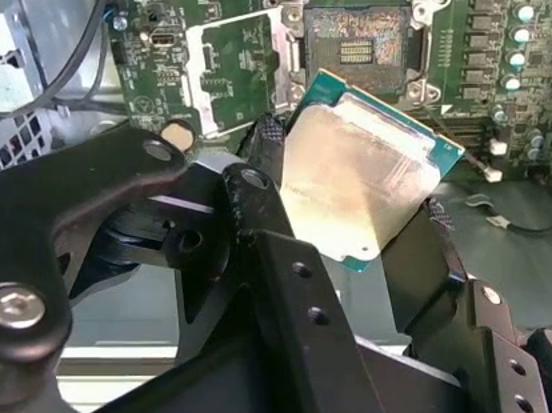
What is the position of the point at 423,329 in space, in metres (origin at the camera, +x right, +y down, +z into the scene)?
(0.034, 0.029, 0.121)

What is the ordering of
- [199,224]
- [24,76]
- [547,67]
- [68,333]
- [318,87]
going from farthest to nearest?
[547,67] > [24,76] > [318,87] > [199,224] > [68,333]

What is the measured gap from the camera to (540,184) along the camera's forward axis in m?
0.34

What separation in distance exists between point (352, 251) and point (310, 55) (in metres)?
0.18

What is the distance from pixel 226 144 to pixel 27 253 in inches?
11.10

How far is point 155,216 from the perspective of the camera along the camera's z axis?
0.338ft

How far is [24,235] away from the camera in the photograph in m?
0.07

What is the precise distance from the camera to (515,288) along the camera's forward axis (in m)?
0.27

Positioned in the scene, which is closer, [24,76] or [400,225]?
[400,225]

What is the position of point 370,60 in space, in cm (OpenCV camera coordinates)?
(5.5, -8.5, 30.6)

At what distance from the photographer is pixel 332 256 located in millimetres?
159

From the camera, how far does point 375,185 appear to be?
0.465 ft

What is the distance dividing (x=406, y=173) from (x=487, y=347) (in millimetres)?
58

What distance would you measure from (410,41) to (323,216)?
0.618 feet

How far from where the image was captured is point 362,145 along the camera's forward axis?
0.14m

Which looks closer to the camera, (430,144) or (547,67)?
(430,144)

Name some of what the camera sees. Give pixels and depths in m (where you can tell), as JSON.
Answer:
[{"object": "socket", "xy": [355, 39], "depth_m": 0.299}, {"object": "cover plate", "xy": [202, 79]}, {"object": "chip", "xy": [359, 179], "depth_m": 0.141}]

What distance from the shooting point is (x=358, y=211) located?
0.480 ft
